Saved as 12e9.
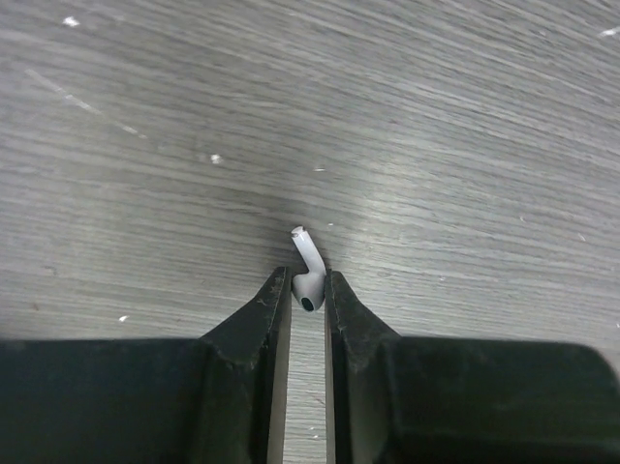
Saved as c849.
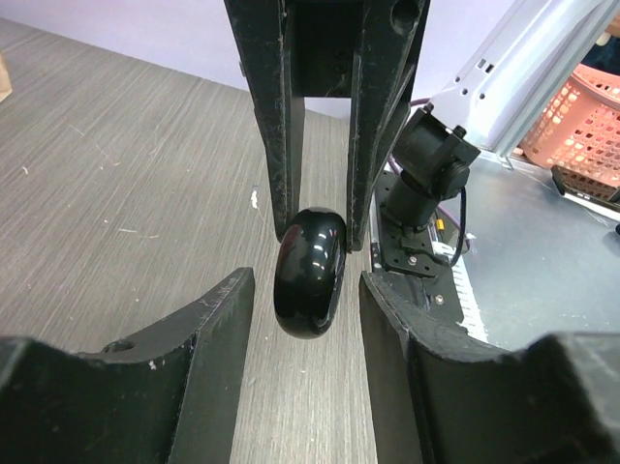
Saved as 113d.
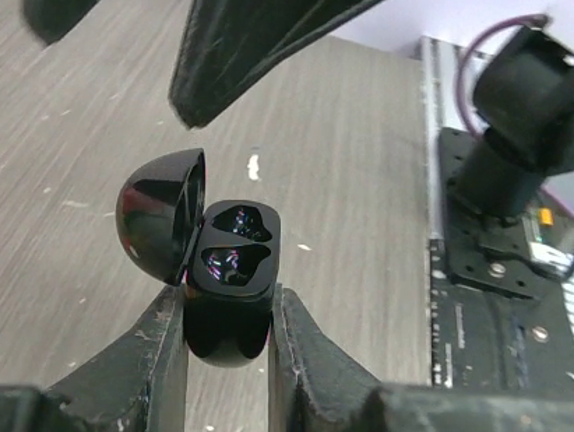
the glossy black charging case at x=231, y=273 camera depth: 12 centimetres
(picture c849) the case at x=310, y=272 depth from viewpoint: 12 centimetres
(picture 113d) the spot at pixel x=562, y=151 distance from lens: 39 centimetres
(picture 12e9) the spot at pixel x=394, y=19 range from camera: 12 centimetres
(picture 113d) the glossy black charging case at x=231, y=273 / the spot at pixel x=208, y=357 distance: 2 centimetres
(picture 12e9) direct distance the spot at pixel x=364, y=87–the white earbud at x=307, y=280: 7 centimetres
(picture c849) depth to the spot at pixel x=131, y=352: 7 centimetres
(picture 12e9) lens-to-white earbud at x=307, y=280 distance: 15 centimetres
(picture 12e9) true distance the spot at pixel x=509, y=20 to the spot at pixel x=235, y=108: 10 centimetres
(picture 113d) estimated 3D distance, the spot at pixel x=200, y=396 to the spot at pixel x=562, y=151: 29 centimetres
